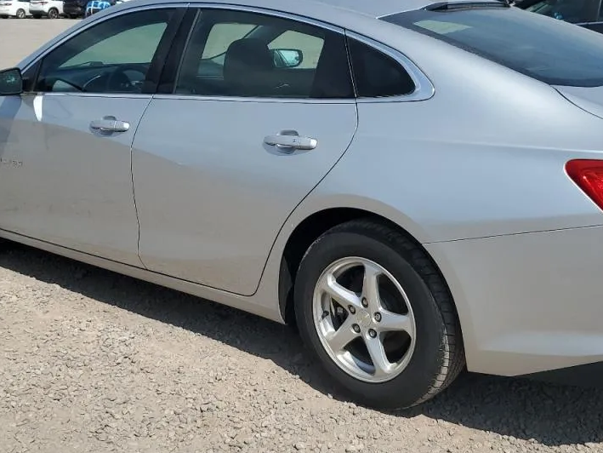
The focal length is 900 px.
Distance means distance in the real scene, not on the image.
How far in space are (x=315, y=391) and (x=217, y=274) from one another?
669 millimetres

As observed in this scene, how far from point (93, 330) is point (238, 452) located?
140 centimetres

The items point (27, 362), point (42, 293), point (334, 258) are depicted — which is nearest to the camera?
point (334, 258)

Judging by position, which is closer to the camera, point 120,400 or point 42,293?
point 120,400

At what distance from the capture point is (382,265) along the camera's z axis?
3.31 metres

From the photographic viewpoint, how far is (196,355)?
4142mm

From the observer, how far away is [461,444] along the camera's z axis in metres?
3.34

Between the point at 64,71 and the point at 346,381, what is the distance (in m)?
2.33

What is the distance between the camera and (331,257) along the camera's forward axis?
348cm

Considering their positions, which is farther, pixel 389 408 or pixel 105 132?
pixel 105 132

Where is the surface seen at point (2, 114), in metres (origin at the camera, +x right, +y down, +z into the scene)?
(-1.61, -0.61, 4.92)

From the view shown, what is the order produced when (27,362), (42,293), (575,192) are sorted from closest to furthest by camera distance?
(575,192) → (27,362) → (42,293)

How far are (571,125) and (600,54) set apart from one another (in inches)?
39.5

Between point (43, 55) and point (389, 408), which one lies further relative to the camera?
point (43, 55)

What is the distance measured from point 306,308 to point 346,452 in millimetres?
609

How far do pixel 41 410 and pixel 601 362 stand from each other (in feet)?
7.13

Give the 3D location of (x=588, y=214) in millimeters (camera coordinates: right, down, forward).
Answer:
(924, -39, 2855)

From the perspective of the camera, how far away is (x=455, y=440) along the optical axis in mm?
3369

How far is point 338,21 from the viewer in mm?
3666

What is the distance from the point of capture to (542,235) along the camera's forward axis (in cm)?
294

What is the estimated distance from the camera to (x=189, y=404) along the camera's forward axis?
3.69 meters

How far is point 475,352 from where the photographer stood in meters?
3.20

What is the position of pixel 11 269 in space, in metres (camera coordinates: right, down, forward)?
(-1.69, 0.25, 5.37)
